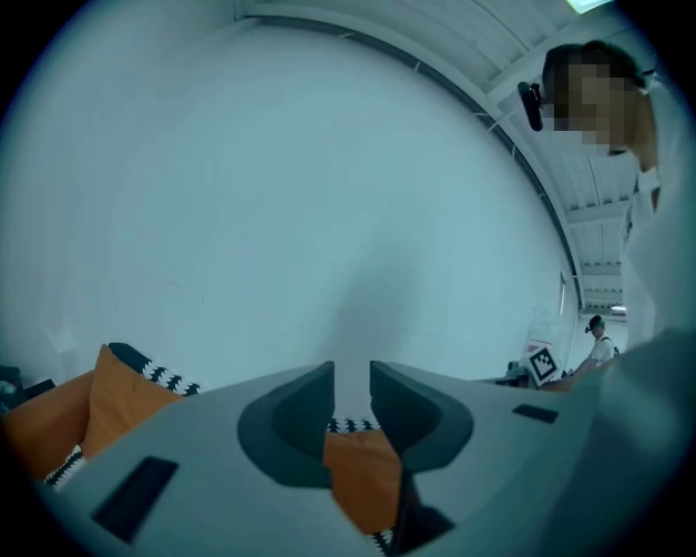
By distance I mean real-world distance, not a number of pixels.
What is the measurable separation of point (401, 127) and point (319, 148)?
0.423 m

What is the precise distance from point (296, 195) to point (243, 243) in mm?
215

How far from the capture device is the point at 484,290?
2.214 ft

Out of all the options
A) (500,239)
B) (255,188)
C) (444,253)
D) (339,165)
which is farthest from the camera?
(500,239)

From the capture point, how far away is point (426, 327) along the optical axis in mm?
576

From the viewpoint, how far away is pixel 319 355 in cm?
48.2

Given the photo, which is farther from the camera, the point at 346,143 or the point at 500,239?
the point at 500,239

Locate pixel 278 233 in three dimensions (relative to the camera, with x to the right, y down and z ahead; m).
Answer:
(-0.203, -0.132, 0.461)

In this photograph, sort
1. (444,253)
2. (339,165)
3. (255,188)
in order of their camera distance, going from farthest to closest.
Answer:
(444,253)
(339,165)
(255,188)

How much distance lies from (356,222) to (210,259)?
1.510ft

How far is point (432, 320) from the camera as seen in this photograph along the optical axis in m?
0.585

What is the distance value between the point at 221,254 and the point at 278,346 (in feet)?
1.043

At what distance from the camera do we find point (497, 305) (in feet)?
2.306

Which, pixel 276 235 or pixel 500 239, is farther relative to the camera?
pixel 500 239

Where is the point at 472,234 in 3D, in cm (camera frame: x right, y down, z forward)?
(58.3, -20.6, 66.4)

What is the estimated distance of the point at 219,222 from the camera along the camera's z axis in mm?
414

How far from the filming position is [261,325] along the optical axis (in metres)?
0.443

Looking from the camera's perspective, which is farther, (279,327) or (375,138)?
(375,138)

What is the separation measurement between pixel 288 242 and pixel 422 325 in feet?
1.765

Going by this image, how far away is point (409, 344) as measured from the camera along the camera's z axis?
0.557m

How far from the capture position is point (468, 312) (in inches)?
25.10

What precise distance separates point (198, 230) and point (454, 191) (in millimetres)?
1006

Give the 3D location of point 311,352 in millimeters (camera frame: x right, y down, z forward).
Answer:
(-109, 224, 477)
